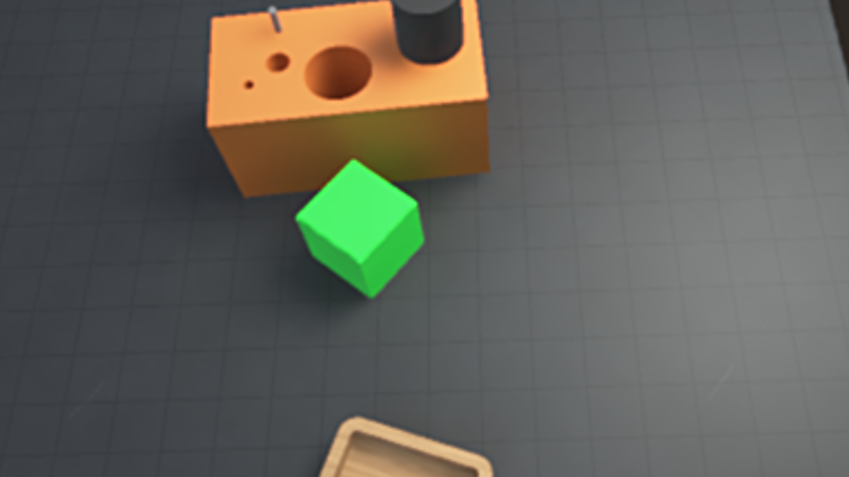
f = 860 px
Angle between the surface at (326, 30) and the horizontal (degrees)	0°
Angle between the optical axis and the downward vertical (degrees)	30°
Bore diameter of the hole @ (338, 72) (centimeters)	3.6 cm
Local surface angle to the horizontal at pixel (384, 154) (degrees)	90°
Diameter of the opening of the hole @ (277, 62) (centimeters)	1.4 cm
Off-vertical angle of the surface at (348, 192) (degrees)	90°
